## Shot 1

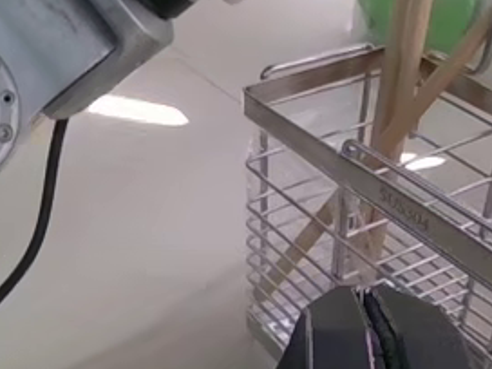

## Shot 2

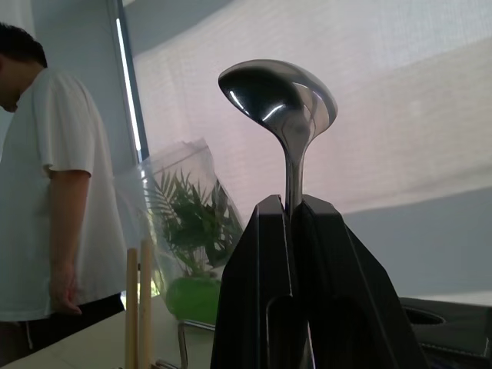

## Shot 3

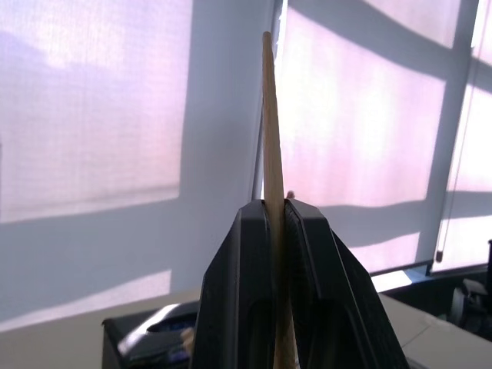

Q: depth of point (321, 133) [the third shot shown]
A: Estimated at 95.8 cm.
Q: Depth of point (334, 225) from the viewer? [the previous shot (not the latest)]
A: Roughly 7.3 cm.
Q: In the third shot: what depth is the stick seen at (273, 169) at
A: That's 9.5 cm.
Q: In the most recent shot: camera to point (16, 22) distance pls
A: 56.1 cm, roughly.
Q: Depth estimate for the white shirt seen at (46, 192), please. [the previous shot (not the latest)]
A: Somewhere near 87.3 cm.
